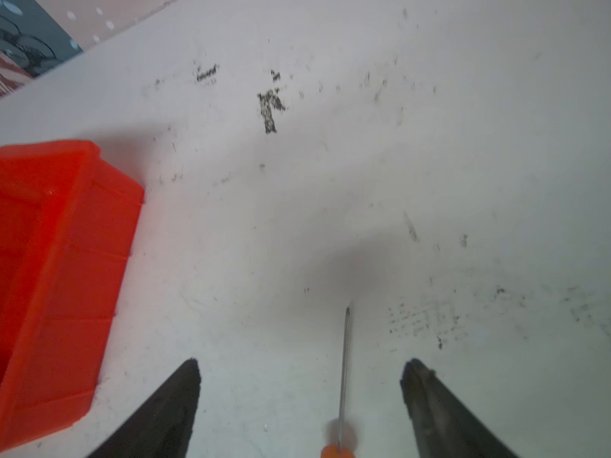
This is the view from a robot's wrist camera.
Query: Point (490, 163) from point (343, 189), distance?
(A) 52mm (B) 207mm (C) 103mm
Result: C
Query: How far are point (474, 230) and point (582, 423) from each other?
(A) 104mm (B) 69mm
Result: A
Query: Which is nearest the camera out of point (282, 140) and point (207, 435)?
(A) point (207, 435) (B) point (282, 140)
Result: A
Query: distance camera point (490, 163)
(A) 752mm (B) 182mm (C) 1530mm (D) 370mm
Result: B
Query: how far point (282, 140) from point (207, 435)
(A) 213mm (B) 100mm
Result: A
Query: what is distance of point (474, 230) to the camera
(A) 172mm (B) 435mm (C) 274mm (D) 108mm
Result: A
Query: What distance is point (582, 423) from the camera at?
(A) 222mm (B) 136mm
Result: B
